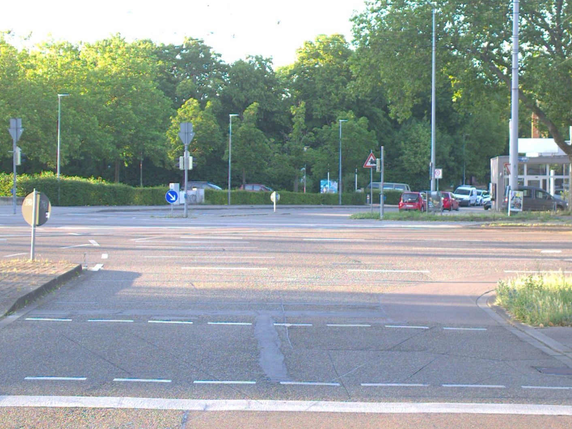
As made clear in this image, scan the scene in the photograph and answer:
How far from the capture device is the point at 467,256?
2917 cm

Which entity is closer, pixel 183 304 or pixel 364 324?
pixel 364 324

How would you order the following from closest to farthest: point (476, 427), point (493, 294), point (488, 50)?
point (476, 427) → point (493, 294) → point (488, 50)

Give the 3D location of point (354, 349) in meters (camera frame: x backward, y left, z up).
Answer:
(-13.96, -0.69, -1.36)

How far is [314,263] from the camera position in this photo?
26.8 meters

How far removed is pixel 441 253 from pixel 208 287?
395 inches

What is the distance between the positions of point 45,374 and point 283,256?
1669 centimetres

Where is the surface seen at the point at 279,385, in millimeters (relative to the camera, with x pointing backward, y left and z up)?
(-11531, 58, -1412)

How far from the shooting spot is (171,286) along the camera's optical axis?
69.4 ft

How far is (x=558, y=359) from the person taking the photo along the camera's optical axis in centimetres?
1389

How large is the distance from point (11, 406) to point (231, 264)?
16.1 m

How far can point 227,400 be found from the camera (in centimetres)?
1051

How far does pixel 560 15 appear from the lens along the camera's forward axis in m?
71.8

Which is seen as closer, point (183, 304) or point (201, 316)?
point (201, 316)

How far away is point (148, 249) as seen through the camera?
3019 centimetres

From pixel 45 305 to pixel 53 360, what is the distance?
5.17 m

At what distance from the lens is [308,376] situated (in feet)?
39.4

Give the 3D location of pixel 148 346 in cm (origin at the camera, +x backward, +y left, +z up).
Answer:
(-1370, 136, -130)

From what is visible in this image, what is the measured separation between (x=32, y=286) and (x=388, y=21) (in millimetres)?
51244

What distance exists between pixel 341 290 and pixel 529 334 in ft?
18.4

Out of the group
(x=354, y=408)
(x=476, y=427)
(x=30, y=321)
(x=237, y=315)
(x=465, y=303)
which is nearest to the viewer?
(x=476, y=427)

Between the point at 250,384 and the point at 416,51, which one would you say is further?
the point at 416,51

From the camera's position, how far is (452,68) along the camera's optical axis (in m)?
65.9
